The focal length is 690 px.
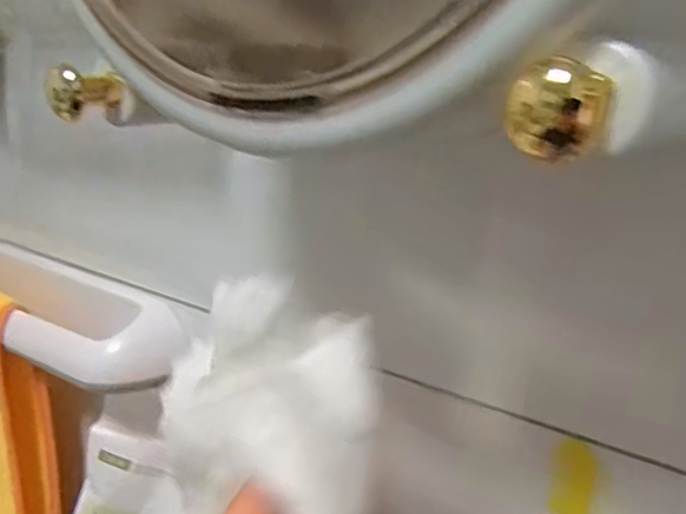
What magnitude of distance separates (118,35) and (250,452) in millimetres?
125

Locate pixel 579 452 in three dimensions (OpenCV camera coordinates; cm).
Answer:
(10.3, 8.5, 30.1)

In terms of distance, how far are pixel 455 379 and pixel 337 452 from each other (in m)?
0.137

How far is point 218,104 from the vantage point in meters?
0.188

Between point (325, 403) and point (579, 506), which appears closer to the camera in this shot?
point (325, 403)

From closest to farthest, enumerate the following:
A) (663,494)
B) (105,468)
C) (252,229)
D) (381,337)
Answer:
(663,494)
(381,337)
(252,229)
(105,468)

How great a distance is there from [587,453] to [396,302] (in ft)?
0.349

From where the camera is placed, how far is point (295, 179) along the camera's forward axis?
1.204 ft

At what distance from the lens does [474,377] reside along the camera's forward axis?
322 millimetres

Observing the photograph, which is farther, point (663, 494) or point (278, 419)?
point (663, 494)

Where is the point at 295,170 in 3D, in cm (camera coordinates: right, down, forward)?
(-2.5, -4.6, 36.5)

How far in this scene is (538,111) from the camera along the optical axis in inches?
4.97

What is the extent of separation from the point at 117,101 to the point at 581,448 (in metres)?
0.234

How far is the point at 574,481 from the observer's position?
0.992 feet

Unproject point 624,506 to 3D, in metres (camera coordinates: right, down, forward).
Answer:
(0.117, 0.104, 0.289)

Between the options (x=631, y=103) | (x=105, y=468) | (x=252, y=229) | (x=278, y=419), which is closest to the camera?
(x=631, y=103)

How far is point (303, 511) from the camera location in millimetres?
189

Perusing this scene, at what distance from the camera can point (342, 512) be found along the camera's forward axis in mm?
197

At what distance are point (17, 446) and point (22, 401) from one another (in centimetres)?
3.6

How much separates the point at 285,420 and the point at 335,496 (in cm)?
2.7

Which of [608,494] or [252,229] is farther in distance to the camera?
[252,229]

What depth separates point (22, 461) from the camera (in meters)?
0.525

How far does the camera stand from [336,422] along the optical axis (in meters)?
0.202
